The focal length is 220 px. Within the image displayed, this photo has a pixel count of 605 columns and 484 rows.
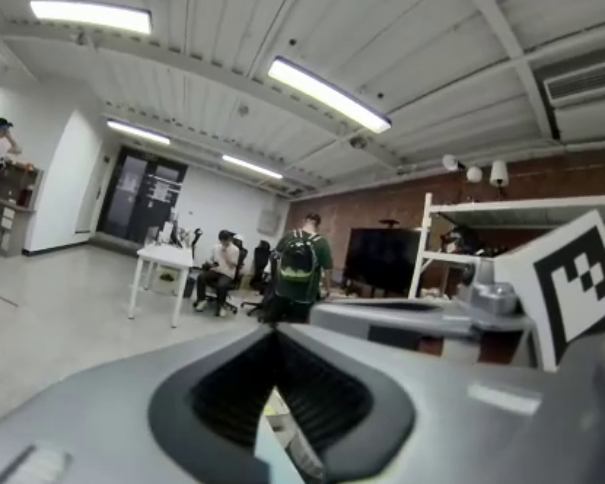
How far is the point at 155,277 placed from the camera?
3.449 metres

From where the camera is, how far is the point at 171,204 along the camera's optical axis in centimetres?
446.8

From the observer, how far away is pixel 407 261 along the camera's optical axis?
228.0cm

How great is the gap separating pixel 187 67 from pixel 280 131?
5.386ft

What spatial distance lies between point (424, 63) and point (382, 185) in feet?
6.977

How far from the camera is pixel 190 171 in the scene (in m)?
4.514

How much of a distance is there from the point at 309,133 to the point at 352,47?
156.4 cm

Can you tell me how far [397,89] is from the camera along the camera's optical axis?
5.774 feet

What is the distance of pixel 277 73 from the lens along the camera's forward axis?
1.395 meters

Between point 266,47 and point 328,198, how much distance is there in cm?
331.5

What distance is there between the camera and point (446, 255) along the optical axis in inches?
67.77

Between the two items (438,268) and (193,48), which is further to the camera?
(438,268)

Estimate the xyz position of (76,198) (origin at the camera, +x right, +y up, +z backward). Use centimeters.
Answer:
(-412.5, 71.2, -273.4)

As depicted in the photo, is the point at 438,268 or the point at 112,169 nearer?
the point at 438,268

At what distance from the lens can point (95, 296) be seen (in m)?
1.909

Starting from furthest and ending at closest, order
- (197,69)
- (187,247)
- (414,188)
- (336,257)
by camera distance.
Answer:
1. (336,257)
2. (187,247)
3. (414,188)
4. (197,69)

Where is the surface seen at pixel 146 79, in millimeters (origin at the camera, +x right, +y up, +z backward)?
(-1964, 2109, -1947)

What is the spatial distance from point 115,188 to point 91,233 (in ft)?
4.028

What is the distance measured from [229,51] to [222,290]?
113.18 inches

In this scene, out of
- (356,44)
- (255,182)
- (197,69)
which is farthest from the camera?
(255,182)

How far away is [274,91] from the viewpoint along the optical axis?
2.071 m

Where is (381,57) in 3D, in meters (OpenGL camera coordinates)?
(0.703, 1.473, -1.430)

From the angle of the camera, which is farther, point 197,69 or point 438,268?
point 438,268
